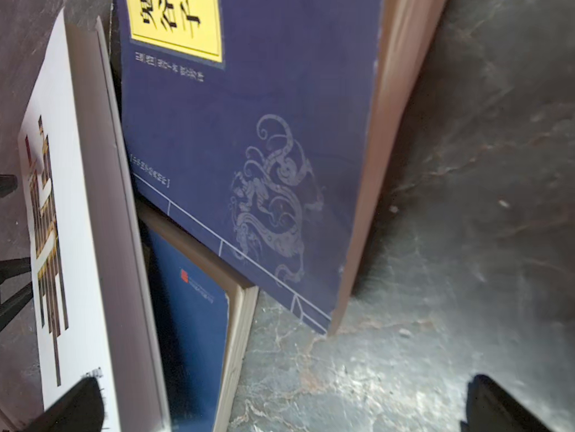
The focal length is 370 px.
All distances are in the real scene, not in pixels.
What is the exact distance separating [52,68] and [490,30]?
27.0 centimetres

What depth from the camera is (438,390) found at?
0.145m

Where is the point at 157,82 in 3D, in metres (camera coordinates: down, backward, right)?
(-0.069, -0.199, -0.072)

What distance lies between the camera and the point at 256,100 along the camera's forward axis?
150mm

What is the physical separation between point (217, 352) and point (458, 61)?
0.167 metres

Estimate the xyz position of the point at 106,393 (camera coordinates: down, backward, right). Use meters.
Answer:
(0.080, -0.186, -0.089)

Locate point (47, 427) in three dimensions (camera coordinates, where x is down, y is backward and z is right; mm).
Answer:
(40, -77, -48)

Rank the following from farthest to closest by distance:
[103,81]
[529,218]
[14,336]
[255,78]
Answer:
[14,336] > [103,81] > [255,78] > [529,218]

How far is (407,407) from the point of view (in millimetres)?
153

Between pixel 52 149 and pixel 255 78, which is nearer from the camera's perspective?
pixel 255 78

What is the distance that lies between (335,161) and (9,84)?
1.697 feet

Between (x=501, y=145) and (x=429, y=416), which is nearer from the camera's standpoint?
(x=501, y=145)

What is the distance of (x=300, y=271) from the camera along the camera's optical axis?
0.506 ft

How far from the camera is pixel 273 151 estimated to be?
15.0cm

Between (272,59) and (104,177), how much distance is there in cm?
13.8

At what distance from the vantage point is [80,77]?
0.751 ft

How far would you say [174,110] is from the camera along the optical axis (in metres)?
0.193

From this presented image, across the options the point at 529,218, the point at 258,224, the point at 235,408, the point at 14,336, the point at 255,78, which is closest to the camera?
the point at 529,218

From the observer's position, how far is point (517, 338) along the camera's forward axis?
12.8 cm

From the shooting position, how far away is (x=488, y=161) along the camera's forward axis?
130 mm

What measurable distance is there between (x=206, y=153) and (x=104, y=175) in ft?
0.264

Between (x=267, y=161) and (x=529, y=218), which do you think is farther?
(x=267, y=161)

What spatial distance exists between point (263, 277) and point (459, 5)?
127 mm
